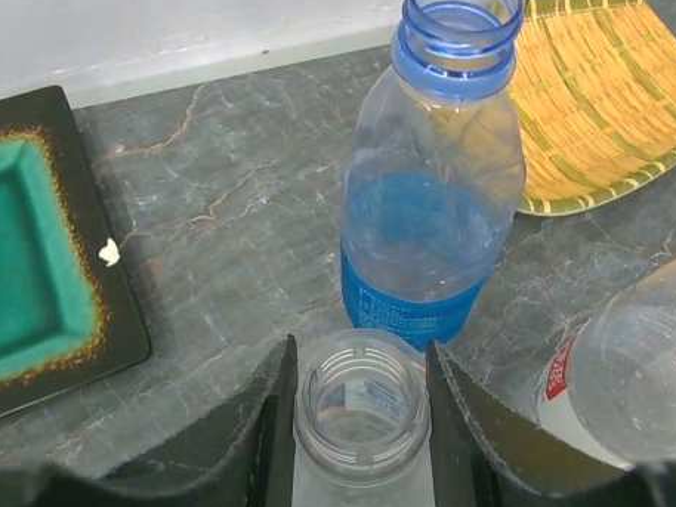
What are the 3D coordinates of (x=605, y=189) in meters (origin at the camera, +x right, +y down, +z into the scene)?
(0.159, -0.038, 0.336)

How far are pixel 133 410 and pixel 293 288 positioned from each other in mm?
109

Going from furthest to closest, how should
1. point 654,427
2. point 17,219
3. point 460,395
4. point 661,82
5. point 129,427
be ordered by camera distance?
point 661,82
point 17,219
point 129,427
point 654,427
point 460,395

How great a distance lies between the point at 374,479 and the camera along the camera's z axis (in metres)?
0.136

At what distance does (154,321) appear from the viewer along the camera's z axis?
0.336 metres

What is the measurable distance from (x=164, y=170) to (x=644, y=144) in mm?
314

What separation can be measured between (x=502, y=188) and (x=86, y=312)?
23.9 cm

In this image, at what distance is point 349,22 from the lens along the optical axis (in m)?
0.449

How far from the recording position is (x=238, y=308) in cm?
34.0

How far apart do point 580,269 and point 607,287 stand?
1.9cm

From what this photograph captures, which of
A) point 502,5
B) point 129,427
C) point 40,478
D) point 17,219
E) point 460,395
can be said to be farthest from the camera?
point 17,219

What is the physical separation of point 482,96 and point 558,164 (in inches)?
9.78

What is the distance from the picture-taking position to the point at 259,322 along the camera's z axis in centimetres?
33.5

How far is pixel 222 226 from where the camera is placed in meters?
0.365

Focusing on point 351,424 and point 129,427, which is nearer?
point 351,424

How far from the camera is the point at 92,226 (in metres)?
0.343

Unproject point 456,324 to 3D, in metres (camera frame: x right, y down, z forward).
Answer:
(0.054, 0.032, 0.261)

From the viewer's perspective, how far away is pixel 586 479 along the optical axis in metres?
0.065

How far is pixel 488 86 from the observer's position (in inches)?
5.77

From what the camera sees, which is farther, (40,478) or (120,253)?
(120,253)

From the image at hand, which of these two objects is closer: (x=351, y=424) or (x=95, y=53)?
(x=351, y=424)

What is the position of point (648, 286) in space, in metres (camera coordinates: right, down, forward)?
(0.094, 0.010, 0.168)
